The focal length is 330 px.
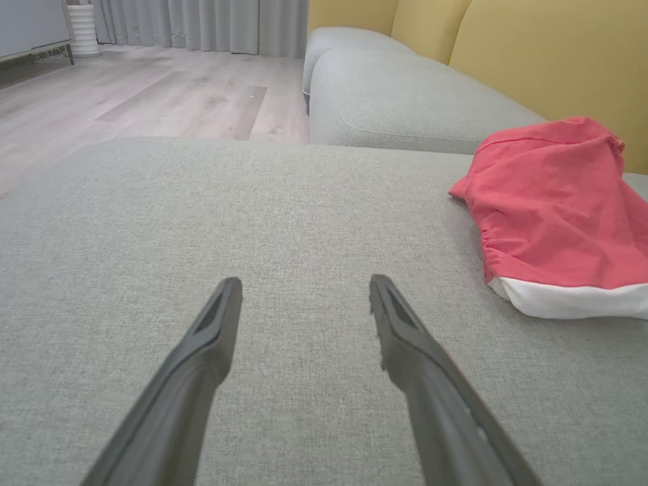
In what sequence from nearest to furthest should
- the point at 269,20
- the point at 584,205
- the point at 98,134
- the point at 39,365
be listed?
the point at 39,365 → the point at 584,205 → the point at 98,134 → the point at 269,20

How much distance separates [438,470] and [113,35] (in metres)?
4.287

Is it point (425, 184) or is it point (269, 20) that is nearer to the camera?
point (425, 184)

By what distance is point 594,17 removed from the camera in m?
0.787

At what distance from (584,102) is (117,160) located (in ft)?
3.181

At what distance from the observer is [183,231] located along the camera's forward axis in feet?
0.847

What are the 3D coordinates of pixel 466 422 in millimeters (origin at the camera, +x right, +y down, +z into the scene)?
(27, 34, 61)

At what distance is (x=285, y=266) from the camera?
9.31 inches

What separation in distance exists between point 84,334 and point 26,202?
0.661 ft

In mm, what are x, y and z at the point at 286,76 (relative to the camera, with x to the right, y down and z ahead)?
(-295, -1301, 2610)

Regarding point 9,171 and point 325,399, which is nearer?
point 325,399

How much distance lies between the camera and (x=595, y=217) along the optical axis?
264mm

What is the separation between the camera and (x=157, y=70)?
2.400 meters

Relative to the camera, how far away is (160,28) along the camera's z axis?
3157 mm

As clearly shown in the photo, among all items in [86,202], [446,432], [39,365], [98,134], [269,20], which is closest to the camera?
[446,432]

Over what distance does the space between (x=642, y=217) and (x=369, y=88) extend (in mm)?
673

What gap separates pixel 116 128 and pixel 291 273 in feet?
5.182

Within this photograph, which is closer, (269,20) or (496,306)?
(496,306)

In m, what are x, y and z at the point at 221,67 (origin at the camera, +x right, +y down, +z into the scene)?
(-0.848, -1.450, 2.711)

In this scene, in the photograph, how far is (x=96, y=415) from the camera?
0.491ft

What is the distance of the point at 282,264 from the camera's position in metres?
0.238

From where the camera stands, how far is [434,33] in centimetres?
169.4

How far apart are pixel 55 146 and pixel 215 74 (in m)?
1.531
